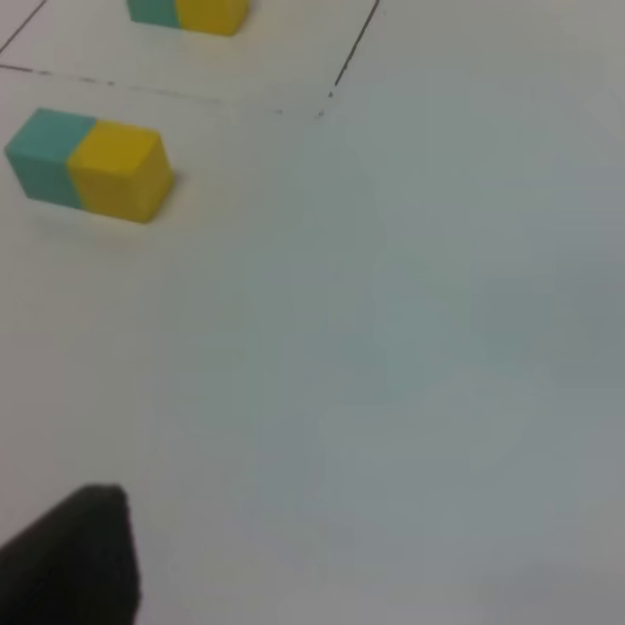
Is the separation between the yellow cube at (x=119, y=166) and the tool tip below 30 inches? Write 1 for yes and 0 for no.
1
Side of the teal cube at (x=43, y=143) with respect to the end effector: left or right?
Left.
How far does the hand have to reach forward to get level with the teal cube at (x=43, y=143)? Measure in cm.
36.8 centimeters.
